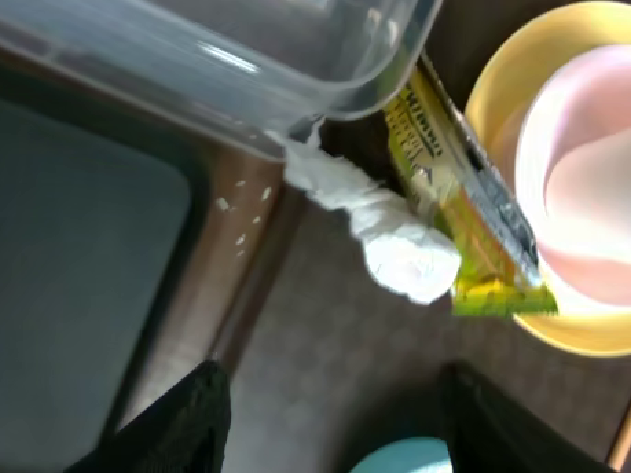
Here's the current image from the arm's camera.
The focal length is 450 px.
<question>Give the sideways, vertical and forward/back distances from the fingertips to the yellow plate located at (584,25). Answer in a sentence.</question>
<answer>Head 5.3 inches to the right, 2.6 inches up and 7.3 inches forward.</answer>
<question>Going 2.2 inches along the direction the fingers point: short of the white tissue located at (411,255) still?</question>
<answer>Yes.</answer>
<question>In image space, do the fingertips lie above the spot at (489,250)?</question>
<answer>No.</answer>
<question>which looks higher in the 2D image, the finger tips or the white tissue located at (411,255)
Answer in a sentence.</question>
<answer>In the 2D image, the white tissue located at (411,255) appears higher than the finger tips.</answer>
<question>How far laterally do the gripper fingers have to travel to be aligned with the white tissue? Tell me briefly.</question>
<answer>1.4 inches to the right, more or less.</answer>
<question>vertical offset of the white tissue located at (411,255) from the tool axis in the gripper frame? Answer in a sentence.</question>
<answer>The gripper's vertical error to the white tissue located at (411,255), expressed in its own frame, is 1.0 inches down.</answer>
